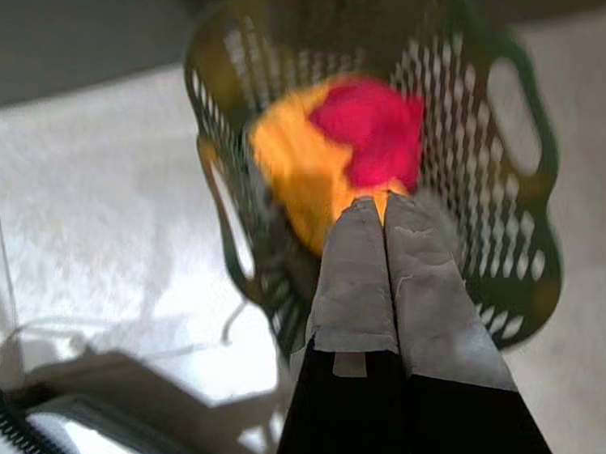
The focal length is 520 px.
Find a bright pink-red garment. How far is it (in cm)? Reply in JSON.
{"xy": [370, 120], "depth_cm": 61.8}
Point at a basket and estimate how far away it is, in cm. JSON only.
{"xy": [406, 32], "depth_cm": 58.8}
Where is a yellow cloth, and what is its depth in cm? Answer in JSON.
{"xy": [301, 160], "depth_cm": 65.5}
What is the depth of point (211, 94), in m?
0.533
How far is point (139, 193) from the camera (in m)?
0.742
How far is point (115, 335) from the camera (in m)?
0.722
